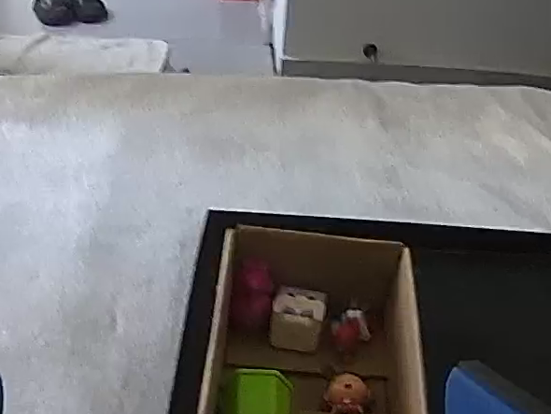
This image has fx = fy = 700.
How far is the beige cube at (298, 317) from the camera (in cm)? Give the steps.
Real span ≈ 5.2 cm
Opposite edges: (294, 350), (302, 288)
Span in pixels = √((302 − 294)² + (350 − 288)²) = 63 px
Distance from the camera = focal length × real span ÷ span in pixels = 700 × 5.2 ÷ 63 = 57.8 cm
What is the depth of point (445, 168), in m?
0.819
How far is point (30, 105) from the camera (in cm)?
92.5
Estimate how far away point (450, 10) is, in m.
1.812
